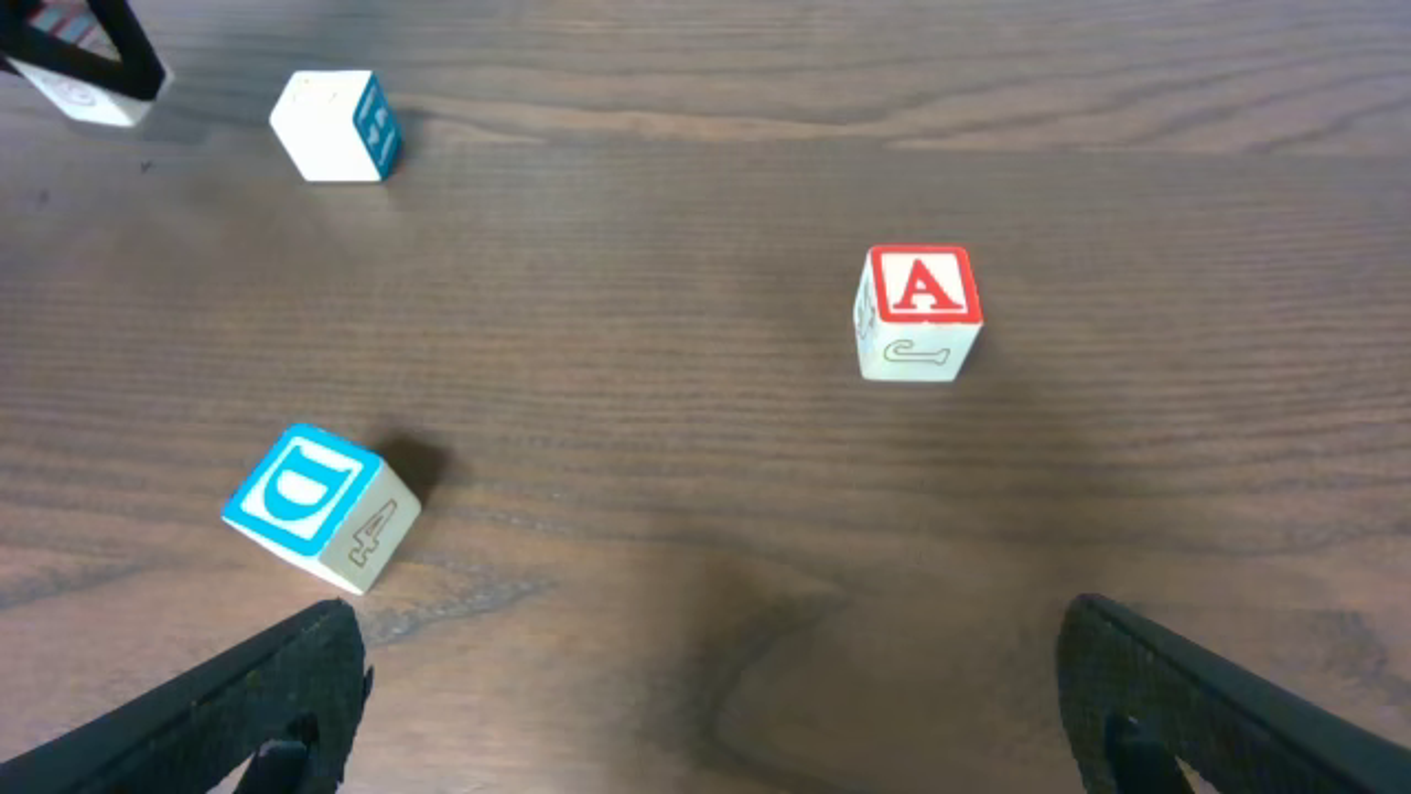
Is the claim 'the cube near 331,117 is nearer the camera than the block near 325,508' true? no
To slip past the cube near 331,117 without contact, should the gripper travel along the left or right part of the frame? right
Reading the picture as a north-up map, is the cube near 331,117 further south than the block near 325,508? no
